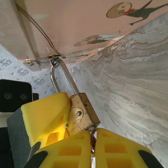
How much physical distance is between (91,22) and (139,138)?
0.103m

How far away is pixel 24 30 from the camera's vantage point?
2.56 inches

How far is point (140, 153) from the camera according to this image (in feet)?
0.193

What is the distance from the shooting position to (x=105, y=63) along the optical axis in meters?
0.154

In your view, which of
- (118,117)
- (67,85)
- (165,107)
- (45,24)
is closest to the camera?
(45,24)

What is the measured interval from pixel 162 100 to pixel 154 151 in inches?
1.80

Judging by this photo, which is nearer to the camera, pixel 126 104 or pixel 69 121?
pixel 69 121

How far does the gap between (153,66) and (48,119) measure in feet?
0.263

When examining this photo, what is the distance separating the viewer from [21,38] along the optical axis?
0.239ft

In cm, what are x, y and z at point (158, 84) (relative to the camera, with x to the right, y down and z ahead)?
(4.8, 0.1, 8.5)

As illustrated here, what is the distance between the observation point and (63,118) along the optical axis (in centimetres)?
10.0

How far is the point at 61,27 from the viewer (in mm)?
70

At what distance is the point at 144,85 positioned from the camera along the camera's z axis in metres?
0.098

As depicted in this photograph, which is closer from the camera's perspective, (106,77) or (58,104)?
(58,104)

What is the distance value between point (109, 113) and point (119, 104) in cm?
3.2

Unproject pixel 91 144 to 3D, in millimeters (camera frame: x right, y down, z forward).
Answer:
(4, 36, 80)

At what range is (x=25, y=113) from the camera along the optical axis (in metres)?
0.104
